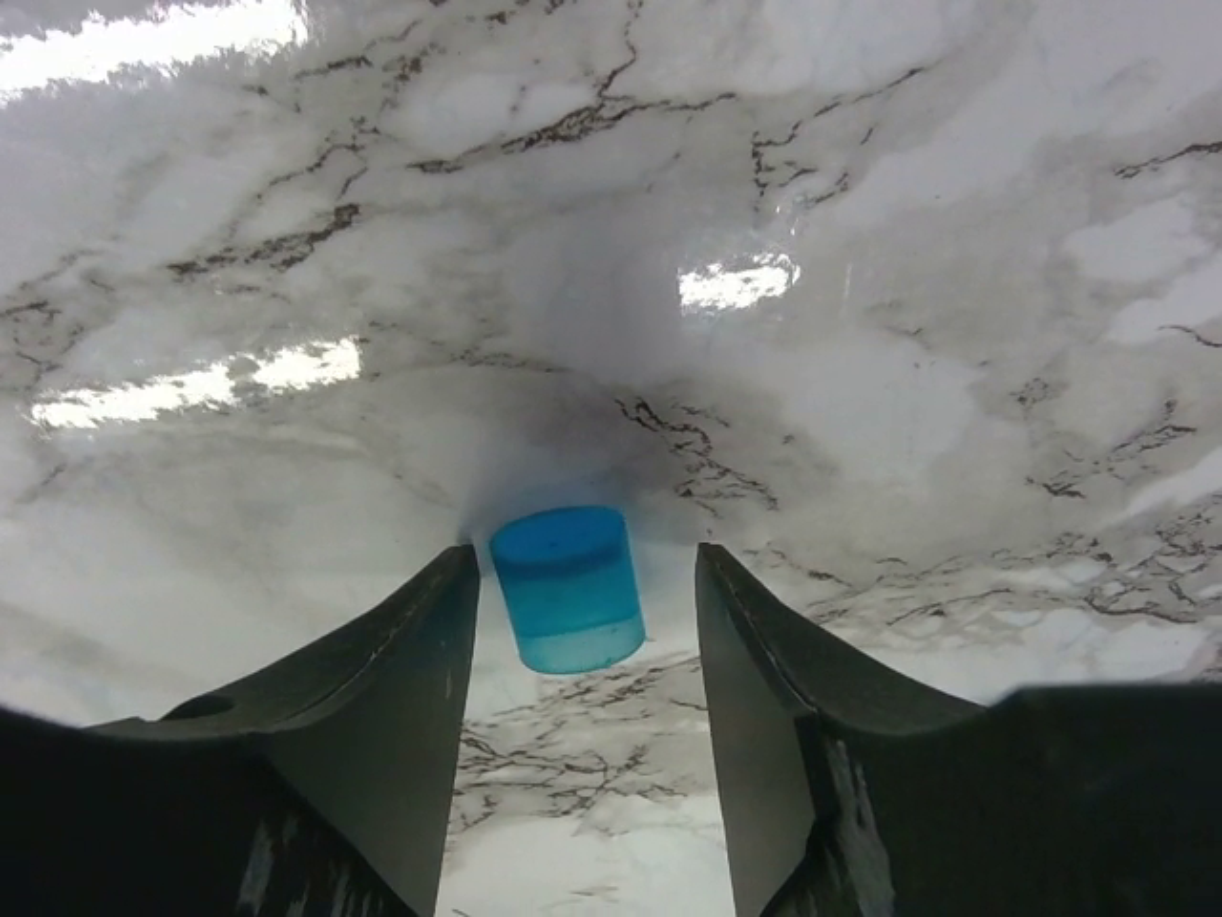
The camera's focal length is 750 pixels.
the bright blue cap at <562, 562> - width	25 millimetres
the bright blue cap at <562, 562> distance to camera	144 millimetres
